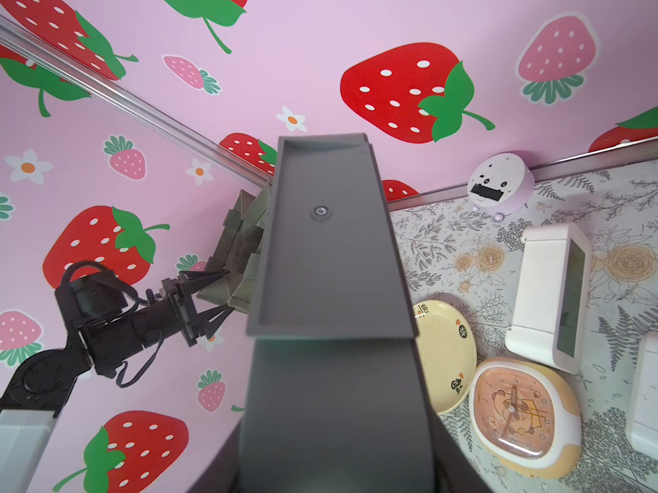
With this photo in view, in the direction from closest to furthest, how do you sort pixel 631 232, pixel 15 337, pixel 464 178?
pixel 631 232 → pixel 464 178 → pixel 15 337

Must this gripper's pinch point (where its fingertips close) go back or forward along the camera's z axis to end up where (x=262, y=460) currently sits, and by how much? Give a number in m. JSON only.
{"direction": "back", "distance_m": 0.036}

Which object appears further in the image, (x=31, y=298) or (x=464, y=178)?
(x=31, y=298)

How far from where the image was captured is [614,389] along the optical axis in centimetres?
25.6

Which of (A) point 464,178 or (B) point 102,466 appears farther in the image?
(B) point 102,466

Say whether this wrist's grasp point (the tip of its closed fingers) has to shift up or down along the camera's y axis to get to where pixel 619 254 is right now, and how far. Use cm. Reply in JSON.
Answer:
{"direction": "up", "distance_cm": 4.0}

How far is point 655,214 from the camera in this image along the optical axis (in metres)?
0.274

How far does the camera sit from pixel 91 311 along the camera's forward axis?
34.8 centimetres

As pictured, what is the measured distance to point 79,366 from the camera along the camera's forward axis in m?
0.347

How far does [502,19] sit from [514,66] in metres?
0.054

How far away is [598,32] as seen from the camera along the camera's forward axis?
24.4 centimetres

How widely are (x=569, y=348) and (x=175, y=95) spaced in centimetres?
74.5

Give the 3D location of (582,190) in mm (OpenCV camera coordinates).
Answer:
(322, -67, 336)

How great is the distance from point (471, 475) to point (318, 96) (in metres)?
0.477

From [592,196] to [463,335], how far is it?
0.228m

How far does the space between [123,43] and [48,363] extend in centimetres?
47.9

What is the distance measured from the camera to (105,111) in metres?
0.618

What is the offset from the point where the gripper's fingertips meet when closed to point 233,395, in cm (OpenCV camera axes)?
(-25.5, 31.5, 64.7)

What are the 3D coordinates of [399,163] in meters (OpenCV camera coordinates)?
(0.139, -0.151, 0.532)

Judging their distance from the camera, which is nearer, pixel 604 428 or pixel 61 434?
pixel 604 428

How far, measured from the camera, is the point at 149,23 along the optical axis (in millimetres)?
426

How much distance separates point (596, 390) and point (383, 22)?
42.5 centimetres

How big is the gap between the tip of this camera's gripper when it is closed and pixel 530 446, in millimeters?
296

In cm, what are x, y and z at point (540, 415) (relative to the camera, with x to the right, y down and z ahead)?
(21.4, 15.9, 27.3)

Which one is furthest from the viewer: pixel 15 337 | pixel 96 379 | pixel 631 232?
pixel 96 379

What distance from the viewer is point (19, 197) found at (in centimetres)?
54.6

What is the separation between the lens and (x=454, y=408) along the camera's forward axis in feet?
1.218
